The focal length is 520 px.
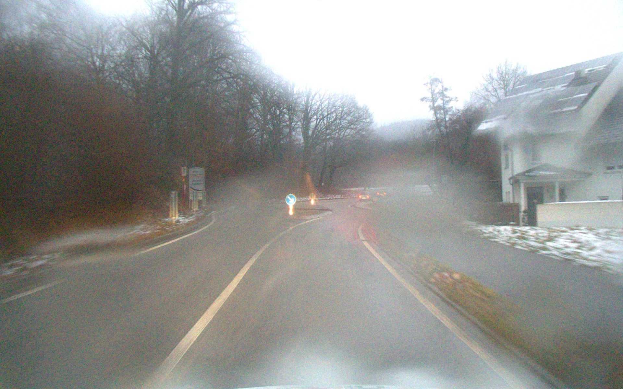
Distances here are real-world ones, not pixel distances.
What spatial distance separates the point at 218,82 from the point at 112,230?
1851cm

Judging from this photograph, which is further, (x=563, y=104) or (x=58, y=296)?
(x=563, y=104)

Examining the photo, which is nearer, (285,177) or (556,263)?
(556,263)

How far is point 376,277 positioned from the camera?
9410 mm

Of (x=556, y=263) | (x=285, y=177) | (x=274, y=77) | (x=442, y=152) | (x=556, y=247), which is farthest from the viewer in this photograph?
(x=442, y=152)

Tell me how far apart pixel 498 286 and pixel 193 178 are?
3386 cm

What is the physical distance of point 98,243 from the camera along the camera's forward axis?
1371cm

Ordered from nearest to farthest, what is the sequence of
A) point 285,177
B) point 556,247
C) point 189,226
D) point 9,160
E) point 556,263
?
point 556,263 → point 9,160 → point 556,247 → point 189,226 → point 285,177

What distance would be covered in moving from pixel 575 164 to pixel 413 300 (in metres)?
31.4

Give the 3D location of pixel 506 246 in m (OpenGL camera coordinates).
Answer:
(4.81, -1.33, -13.31)

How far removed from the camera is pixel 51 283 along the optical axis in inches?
342

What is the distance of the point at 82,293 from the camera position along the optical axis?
310 inches

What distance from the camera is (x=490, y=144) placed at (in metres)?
59.6

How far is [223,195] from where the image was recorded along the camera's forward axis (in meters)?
56.4

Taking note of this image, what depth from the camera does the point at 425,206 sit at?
4809 cm

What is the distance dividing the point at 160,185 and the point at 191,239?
19733 millimetres

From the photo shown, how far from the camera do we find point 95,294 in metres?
7.79

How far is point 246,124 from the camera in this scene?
111 ft

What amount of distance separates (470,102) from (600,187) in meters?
29.5

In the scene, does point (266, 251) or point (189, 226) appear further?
point (189, 226)

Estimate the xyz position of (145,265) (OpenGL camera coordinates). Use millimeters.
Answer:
(-3490, -1448, -10679)

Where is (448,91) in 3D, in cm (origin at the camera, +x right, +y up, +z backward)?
(1483, 1064, -5879)

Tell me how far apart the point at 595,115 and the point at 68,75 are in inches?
1294
